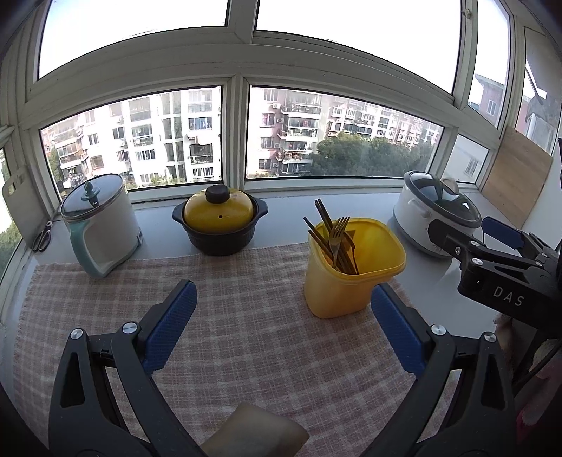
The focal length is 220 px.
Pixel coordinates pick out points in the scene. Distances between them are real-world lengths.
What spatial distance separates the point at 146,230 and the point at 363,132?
0.707m

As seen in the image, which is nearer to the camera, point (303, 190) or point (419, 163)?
point (303, 190)

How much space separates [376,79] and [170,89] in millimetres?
535

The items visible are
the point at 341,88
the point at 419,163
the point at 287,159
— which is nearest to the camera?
the point at 341,88

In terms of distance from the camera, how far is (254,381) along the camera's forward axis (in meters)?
0.250

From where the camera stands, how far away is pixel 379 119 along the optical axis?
2.030 ft

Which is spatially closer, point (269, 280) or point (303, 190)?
point (269, 280)

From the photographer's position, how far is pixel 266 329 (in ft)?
1.052

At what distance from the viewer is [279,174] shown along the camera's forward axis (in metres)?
0.667

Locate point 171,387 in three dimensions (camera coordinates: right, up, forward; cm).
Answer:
(-16.0, -24.2, 21.6)

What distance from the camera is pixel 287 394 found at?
0.237 metres

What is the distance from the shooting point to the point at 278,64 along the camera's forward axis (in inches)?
15.54

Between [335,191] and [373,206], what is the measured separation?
0.445 ft

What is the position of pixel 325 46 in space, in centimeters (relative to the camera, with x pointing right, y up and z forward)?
(11.6, 45.9, 42.1)

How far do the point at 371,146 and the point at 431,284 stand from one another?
19.56 inches

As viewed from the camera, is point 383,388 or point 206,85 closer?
point 383,388

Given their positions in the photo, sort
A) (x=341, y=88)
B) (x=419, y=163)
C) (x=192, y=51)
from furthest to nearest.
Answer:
1. (x=419, y=163)
2. (x=341, y=88)
3. (x=192, y=51)

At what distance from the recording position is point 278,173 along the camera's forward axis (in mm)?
664

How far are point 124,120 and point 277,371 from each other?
0.658 metres

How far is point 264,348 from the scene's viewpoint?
0.967 ft

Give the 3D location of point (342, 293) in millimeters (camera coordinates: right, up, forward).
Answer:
(83, -96, 275)

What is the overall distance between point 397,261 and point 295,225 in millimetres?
290

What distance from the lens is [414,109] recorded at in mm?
570
